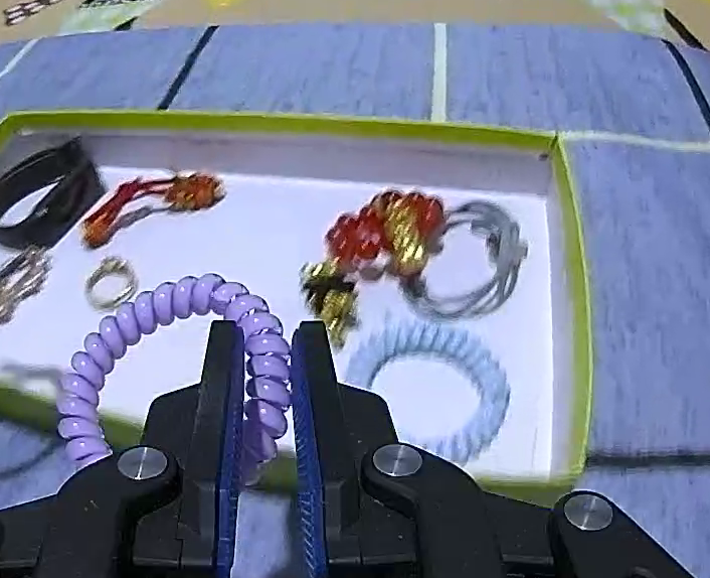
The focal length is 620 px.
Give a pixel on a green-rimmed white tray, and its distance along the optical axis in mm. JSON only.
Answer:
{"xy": [573, 316], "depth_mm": 198}

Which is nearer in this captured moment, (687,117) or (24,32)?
(687,117)

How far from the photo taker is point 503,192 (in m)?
0.267

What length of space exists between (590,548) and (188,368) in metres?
0.176

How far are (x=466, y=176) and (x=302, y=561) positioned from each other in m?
0.171

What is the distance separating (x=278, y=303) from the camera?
0.235 metres

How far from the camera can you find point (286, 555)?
0.174 metres

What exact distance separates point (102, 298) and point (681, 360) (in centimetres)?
22.7

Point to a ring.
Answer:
(116, 286)

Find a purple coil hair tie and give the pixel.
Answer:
(146, 326)

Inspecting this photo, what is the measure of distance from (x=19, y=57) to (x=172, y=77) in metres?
0.153

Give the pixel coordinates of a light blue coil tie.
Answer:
(432, 387)

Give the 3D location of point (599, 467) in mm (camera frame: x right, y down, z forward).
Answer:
(80, 59, 185)

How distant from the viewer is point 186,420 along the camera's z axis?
0.091 m

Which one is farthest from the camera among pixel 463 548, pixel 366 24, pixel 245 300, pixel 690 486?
pixel 366 24

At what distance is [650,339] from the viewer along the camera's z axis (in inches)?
8.41

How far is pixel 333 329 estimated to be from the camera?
0.717 feet

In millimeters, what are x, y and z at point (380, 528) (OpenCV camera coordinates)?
(4, 30, 74)

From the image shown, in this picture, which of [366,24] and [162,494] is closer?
[162,494]

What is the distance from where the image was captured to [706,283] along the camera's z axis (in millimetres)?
226

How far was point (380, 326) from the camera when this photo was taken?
0.728 ft
